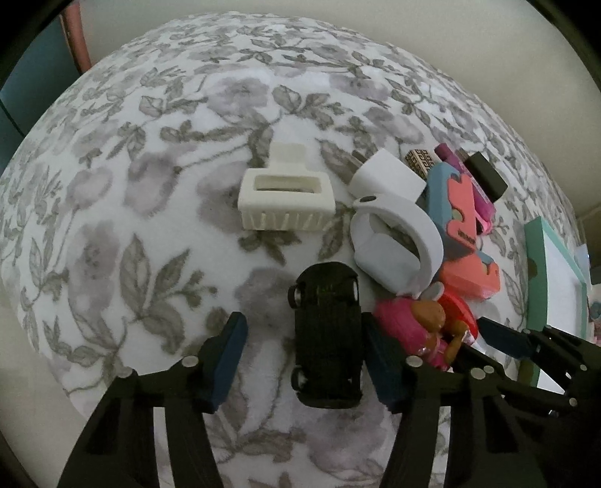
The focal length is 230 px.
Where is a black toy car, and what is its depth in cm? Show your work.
Position in the image: (324, 295)
Opposite edges: (295, 336), (361, 334)
Apparent size = √((361 - 295)² + (336 - 334)²) = 66 px
True size ≈ 3.0 cm
Depth = focal length · true size / apparent size = 230 · 3.0 / 66 = 10.5 cm
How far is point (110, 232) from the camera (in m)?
0.127
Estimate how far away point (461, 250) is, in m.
0.119
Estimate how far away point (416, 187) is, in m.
0.137
